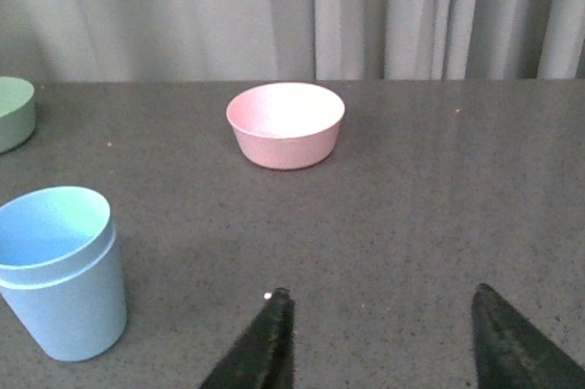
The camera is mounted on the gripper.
Q1. For the cup at (48, 246), what's the left/right correction for the gripper? Answer in a sentence.
A1. The lateral shift required before the jaws line up with the cup at (48, 246) is 8.1 inches to the left.

Q2. Ignoring left-right and up-down, how far ahead of the fingers along the gripper's pointing direction is the cup at (48, 246)? Answer in a sentence.
A2. Counting only the direction the gripper points, the cup at (48, 246) is ahead of the jaw tips by 9.0 inches.

